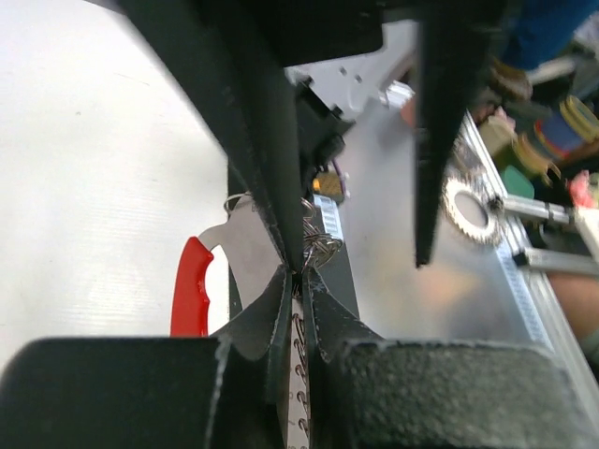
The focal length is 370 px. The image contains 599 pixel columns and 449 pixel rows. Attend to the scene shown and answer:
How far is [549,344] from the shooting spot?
61.4cm

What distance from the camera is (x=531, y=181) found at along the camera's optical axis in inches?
96.34

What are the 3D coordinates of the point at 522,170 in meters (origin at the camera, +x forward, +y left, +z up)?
(2.367, -1.437, 0.388)

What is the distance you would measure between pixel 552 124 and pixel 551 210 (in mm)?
1772

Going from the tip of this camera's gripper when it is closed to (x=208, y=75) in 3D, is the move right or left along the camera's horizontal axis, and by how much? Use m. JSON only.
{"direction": "left", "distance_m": 0.024}

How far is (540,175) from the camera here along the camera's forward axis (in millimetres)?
2433

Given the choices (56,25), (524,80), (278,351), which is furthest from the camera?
(524,80)

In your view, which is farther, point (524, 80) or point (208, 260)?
point (524, 80)

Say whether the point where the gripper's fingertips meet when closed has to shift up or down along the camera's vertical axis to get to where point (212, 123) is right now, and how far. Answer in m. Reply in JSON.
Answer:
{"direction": "up", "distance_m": 0.049}

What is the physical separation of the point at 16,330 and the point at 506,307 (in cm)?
65.6

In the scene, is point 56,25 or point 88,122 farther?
point 56,25

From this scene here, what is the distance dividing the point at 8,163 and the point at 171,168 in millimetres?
159

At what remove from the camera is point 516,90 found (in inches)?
65.85

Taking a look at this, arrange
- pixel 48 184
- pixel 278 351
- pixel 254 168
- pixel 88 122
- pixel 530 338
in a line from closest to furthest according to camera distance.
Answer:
pixel 278 351 < pixel 254 168 < pixel 48 184 < pixel 88 122 < pixel 530 338

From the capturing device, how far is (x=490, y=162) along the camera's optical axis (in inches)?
32.66

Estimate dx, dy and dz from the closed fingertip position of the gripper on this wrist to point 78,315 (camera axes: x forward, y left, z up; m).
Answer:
(0.177, 0.199, -0.060)

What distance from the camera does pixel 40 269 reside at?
33.1cm

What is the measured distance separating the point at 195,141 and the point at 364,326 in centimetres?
44.9

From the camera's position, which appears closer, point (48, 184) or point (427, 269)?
point (48, 184)

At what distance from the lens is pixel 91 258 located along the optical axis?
355mm

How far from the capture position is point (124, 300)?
13.80 inches

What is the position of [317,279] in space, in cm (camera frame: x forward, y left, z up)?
(12.6, -0.5, -1.7)

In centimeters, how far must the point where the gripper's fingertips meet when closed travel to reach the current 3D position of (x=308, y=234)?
2.2

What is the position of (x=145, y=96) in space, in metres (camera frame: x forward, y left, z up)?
(0.482, 0.207, 0.177)

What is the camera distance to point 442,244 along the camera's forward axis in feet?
1.999

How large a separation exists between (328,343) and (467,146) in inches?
32.72

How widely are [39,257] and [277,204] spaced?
31.5 centimetres
